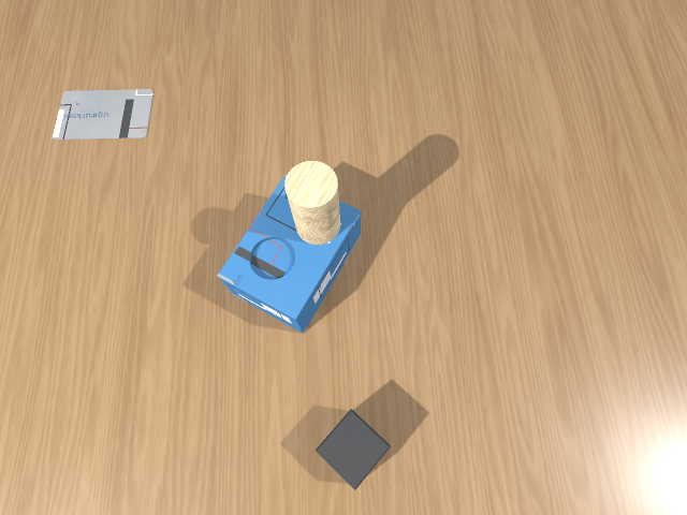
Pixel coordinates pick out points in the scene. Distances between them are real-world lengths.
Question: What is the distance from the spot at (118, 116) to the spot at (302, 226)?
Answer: 0.245 m

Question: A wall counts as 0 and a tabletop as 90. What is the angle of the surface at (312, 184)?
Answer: 90°

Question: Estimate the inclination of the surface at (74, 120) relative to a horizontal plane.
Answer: 0°

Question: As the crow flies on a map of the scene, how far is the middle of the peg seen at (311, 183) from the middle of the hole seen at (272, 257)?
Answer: 0.041 m

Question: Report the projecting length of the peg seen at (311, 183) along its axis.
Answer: 0.059 m

